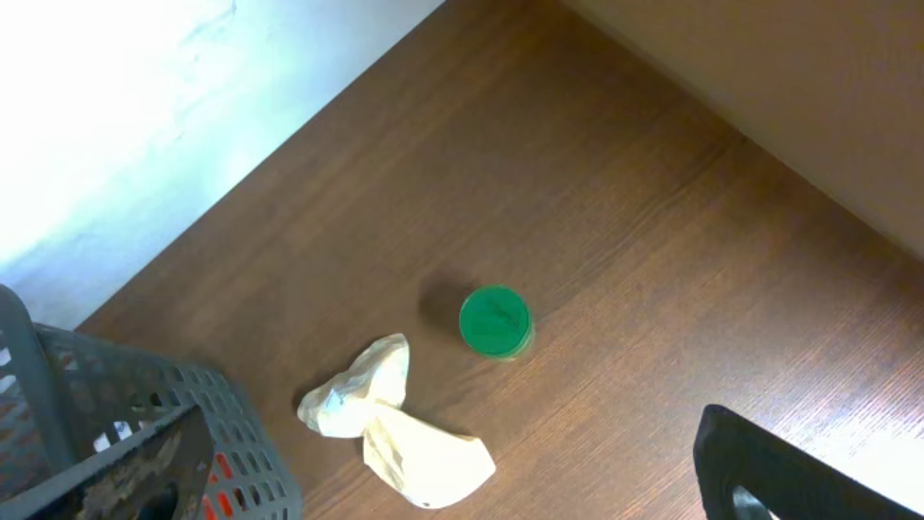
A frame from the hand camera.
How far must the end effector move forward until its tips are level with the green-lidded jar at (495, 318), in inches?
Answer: 11.9
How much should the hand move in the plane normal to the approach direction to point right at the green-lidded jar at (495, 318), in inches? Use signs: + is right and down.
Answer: (1.3, 6.3)
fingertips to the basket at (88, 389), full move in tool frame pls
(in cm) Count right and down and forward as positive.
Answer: (-26.8, 15.4, 19.2)
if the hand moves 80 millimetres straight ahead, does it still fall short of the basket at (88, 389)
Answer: Yes
